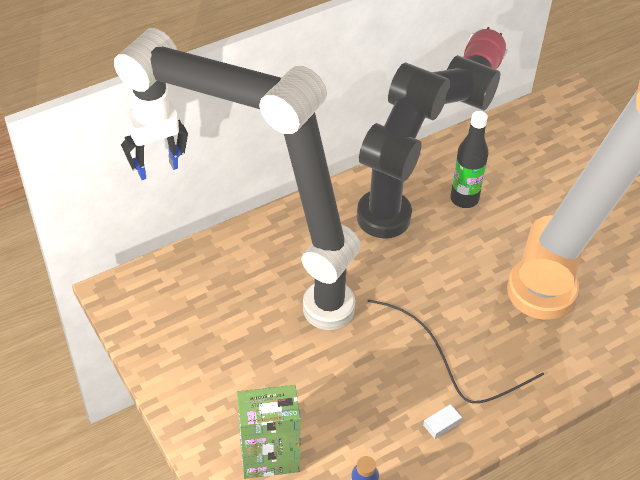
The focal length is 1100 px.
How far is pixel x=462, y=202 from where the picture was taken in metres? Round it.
2.2
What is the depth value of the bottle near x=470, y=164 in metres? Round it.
2.2
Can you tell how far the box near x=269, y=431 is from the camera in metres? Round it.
1.7
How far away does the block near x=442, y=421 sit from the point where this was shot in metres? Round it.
1.9
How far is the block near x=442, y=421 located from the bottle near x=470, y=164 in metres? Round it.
0.5
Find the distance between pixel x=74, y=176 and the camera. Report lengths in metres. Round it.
2.1
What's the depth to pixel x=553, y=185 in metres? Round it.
2.3
